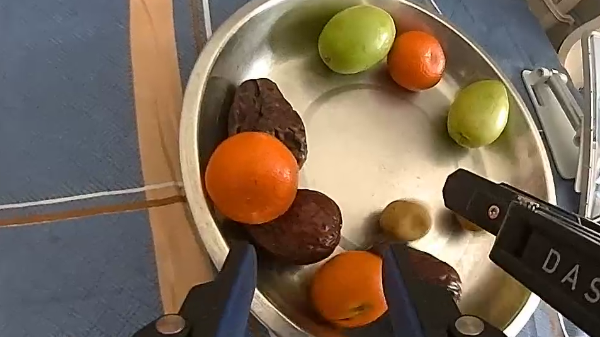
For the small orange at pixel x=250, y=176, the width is 3.5 cm.
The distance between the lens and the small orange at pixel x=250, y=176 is 13.8 cm.
